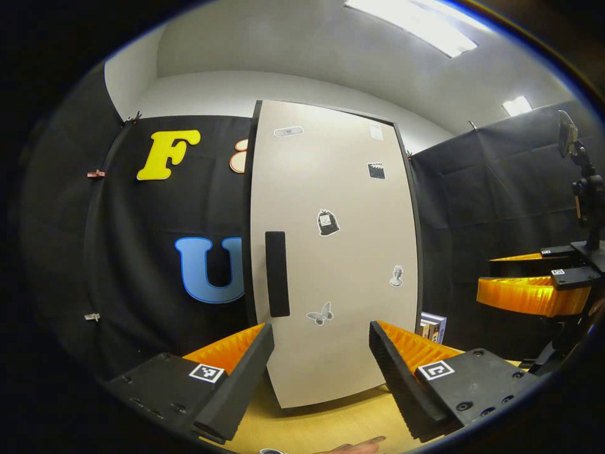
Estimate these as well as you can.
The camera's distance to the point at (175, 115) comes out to 83.0 cm.
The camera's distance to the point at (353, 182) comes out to 39.4 cm.
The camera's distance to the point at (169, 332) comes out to 63.4 cm.
